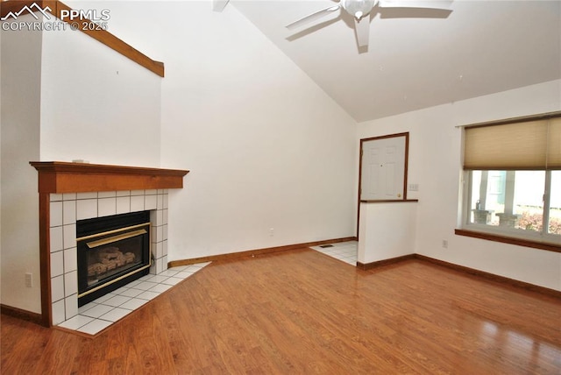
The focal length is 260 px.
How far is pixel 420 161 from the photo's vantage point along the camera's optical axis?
4133 mm

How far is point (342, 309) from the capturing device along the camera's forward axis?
2455mm

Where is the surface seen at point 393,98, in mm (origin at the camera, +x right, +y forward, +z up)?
(1792, 4105, 1415)

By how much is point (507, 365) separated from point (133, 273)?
135 inches

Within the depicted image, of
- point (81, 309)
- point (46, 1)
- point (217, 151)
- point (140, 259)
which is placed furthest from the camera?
point (217, 151)

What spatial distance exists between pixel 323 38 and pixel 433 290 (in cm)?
347

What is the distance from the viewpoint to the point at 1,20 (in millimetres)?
2115

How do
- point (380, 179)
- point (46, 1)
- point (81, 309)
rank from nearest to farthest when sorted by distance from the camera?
point (46, 1) → point (81, 309) → point (380, 179)

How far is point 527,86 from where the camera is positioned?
2996 millimetres

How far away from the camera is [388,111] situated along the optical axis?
4480 mm

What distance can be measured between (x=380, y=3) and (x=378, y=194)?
3.36 metres

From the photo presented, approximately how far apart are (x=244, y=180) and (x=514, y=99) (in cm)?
360

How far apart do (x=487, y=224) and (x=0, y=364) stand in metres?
5.01

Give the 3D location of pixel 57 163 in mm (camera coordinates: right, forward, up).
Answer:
(-1628, 1883, 176)

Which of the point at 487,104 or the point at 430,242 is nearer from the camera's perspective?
the point at 487,104

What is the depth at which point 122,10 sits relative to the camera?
2.84m

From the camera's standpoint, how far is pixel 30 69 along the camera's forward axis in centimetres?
199

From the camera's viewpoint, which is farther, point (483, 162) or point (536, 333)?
point (483, 162)

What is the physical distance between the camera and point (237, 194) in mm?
3891

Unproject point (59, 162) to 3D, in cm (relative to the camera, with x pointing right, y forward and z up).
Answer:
(-162, 189, 18)

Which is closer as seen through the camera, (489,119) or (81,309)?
(81,309)

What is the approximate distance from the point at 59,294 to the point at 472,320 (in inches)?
140

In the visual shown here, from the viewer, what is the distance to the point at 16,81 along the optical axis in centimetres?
204
